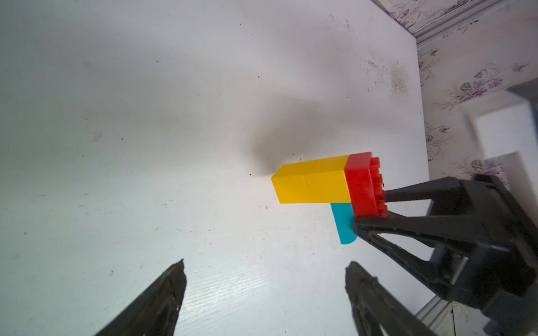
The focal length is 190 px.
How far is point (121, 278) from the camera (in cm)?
16.9
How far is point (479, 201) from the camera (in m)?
0.143
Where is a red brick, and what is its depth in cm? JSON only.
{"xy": [360, 179], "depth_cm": 16.2}
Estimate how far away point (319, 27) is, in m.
0.343
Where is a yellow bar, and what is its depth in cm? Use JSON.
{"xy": [311, 184], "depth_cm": 19.0}
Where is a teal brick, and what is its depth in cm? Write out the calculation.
Pixel: (343, 224)
Edges: (340, 203), (350, 243)
Size in pixels = √((350 − 340)² + (243 − 203)²) = 41 px
Physical size ≈ 4.5 cm
Distance = focal length × physical size ÷ size in pixels = 190 × 4.5 ÷ 41 = 20.9 cm
